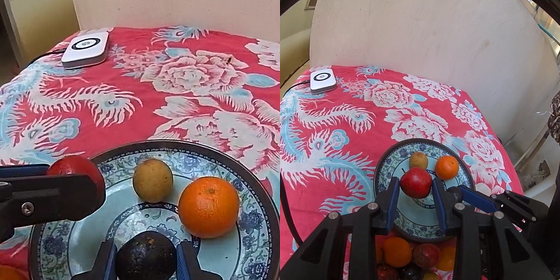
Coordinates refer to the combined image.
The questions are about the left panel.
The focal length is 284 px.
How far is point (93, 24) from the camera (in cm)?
44.0
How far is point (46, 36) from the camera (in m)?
1.422
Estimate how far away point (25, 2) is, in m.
1.206
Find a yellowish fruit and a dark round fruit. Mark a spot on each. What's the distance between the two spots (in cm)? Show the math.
Yellowish fruit: at (151, 180), depth ≈ 17.2 cm
Dark round fruit: at (146, 260), depth ≈ 11.1 cm
Difference across the image ≈ 3.2 cm
Depth difference = 17.2 − 11.1 = 6.1 cm
Distance = √(difference across the image² + depth difference²) = √(3.2² + 6.1²) = 6.9 cm
